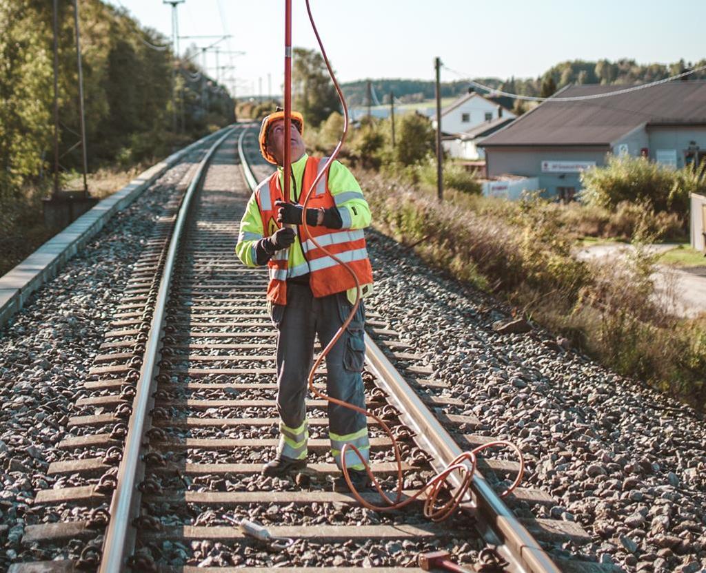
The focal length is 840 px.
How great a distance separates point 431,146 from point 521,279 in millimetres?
34673

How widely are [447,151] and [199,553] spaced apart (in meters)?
50.0

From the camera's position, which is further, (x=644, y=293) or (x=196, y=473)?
(x=644, y=293)

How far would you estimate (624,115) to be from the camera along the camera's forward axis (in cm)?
4744

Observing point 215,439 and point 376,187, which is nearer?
point 215,439

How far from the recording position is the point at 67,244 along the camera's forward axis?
11.3m

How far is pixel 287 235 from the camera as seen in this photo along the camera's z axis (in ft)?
13.7

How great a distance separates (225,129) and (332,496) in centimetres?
7281

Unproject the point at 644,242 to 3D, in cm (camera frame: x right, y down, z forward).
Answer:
(488, -74, 1395)

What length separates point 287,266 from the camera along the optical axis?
4.53m

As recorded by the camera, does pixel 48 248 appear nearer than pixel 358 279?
No

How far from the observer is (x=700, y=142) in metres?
43.8

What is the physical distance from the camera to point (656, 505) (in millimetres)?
4398

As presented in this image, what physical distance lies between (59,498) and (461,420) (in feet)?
8.24

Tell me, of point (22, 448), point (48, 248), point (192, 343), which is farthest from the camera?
point (48, 248)

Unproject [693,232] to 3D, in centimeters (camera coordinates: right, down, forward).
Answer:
(1098, -175, 2694)

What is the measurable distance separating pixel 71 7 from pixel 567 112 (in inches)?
1194

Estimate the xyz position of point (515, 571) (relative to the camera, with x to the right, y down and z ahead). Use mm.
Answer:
(701, 1230, 3604)

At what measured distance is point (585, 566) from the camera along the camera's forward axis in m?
3.73

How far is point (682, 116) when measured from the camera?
44.4 meters

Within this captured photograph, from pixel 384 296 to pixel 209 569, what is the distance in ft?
18.3

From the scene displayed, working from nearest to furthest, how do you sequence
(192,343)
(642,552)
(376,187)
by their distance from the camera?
(642,552)
(192,343)
(376,187)

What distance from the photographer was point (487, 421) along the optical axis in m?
5.56
